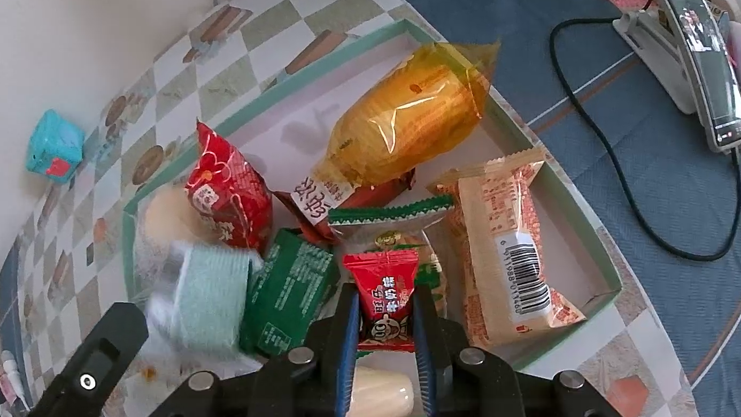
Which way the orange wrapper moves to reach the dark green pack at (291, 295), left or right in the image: left.
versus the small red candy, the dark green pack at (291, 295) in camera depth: farther
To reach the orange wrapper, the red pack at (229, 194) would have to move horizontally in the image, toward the right.
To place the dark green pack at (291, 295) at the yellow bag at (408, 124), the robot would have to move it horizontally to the right in the image.
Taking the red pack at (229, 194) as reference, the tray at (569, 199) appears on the right side in the photo.
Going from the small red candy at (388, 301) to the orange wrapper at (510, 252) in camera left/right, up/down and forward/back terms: 5.4cm to the right, 1.3cm up and 2.1cm forward.
